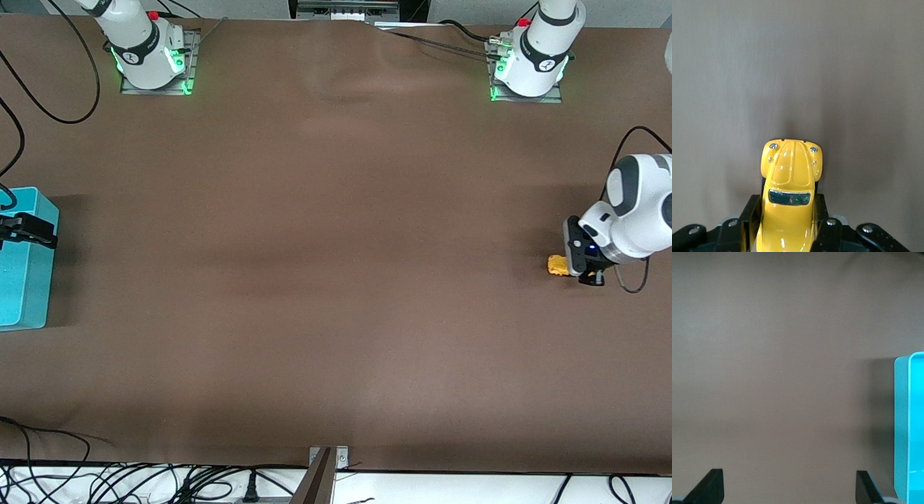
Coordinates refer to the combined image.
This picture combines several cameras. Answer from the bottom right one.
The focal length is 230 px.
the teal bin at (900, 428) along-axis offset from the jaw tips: 0.269 m
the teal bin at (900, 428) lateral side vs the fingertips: Right
